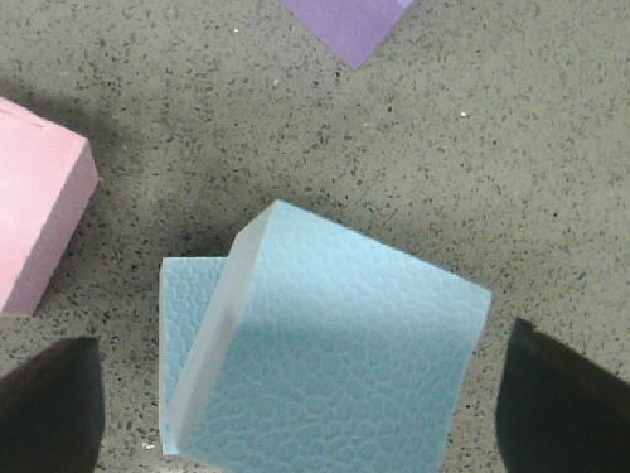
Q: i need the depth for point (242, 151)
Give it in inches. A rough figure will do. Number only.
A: 11
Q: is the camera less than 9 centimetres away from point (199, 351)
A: Nope.
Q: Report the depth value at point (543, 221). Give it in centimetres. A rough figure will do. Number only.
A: 30
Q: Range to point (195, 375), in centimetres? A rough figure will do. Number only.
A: 16
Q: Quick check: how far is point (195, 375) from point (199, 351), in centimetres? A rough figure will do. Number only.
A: 1
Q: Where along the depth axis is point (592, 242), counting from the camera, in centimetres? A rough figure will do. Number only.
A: 31
